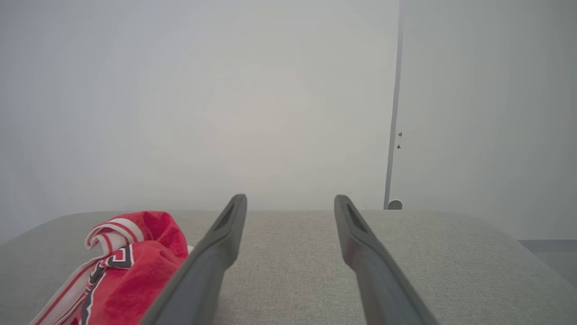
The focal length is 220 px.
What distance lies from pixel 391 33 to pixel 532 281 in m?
0.540

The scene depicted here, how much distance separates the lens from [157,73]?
60.2 cm

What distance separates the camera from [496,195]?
69.4cm

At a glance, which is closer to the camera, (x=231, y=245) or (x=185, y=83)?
(x=231, y=245)

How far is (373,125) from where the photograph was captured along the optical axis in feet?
2.002

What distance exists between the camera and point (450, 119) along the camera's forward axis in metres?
0.623

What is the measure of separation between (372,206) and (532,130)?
0.508m

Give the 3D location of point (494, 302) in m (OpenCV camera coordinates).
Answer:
(0.253, 0.174, 0.261)

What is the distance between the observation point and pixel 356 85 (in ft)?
1.902

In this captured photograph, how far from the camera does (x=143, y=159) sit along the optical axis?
0.684 metres

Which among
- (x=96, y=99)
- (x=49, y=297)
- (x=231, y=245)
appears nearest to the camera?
(x=231, y=245)

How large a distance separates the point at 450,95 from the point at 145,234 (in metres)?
0.745

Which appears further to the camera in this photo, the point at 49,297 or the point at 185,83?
the point at 185,83

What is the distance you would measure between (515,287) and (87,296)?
500 millimetres

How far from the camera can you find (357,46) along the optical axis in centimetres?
54.9

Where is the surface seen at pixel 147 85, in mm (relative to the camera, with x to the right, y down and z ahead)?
(-390, -209, 614)

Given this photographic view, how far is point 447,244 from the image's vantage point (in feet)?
1.198

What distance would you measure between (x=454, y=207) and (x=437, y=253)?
18.95 inches

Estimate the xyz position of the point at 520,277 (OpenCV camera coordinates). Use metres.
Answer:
(0.326, 0.164, 0.297)

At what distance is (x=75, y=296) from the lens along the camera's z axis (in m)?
0.220

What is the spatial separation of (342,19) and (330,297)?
573 millimetres

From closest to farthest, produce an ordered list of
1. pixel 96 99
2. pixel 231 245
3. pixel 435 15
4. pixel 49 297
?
pixel 231 245, pixel 49 297, pixel 435 15, pixel 96 99
